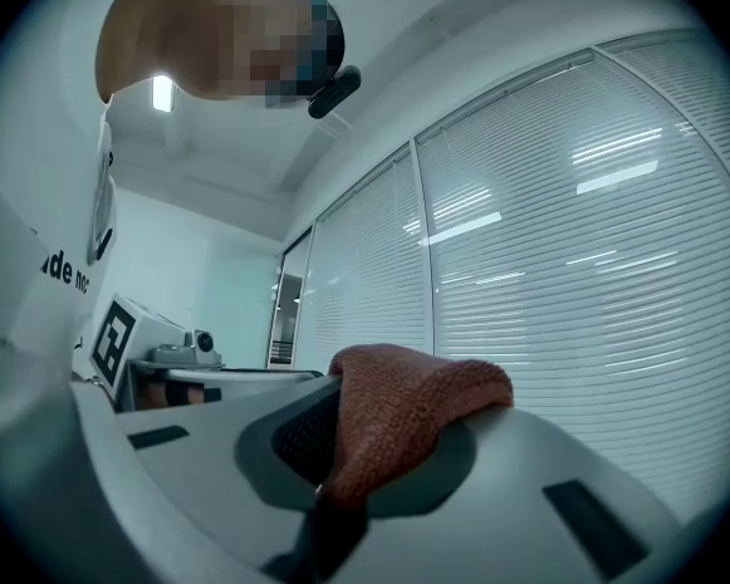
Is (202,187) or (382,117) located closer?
(382,117)

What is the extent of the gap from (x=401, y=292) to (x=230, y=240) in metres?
2.026

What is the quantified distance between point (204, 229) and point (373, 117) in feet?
6.598

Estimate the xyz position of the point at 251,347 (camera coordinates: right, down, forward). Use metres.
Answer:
(-1.197, 0.598, 1.805)

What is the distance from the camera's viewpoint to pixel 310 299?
1.300m

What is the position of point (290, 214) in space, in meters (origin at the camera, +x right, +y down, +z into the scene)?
(-0.973, -1.020, 2.275)

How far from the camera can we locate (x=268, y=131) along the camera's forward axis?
152.9 cm

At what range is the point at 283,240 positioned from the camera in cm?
220.4

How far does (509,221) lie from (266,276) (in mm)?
2198

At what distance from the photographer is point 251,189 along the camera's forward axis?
200.1 cm

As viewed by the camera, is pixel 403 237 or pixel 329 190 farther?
pixel 329 190

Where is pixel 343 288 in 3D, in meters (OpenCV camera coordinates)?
(-0.119, -0.021, 1.047)

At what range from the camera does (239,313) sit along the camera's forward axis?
178.0 cm

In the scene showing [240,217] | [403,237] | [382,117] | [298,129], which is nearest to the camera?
[403,237]

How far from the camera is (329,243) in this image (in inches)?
50.83

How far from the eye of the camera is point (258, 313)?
1904 millimetres

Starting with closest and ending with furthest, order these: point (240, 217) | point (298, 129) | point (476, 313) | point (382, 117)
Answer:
point (476, 313)
point (382, 117)
point (298, 129)
point (240, 217)

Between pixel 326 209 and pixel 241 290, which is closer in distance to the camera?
pixel 326 209

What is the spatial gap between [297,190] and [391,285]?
2.354 meters

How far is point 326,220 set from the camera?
4.722 ft

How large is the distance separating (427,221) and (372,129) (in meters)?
1.083

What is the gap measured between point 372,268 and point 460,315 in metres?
0.481

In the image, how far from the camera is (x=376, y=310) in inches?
32.75
